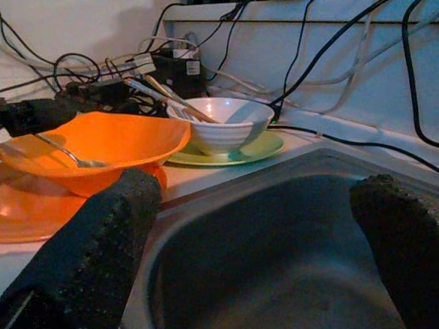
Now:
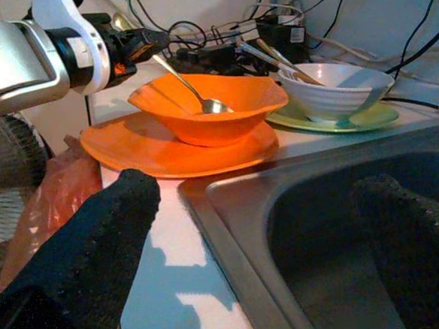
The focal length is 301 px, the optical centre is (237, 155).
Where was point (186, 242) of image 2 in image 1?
hidden
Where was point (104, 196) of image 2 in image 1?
on the gripper
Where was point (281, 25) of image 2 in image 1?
[176, 59]
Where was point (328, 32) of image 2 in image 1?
[222, 65]
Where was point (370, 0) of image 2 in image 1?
[253, 38]
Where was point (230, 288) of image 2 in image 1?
out of view
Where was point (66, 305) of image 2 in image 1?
on the gripper
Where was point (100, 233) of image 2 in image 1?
on the gripper
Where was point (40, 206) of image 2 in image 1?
out of view
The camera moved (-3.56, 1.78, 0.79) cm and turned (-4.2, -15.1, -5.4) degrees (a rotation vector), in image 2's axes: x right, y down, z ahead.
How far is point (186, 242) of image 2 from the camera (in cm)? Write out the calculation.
Same point in image 1: hidden, so can't triangulate
Depth: about 22.5 cm
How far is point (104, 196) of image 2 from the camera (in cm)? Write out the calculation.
Same point in image 1: it moves with the camera, so can't triangulate
Depth: about 7.7 cm
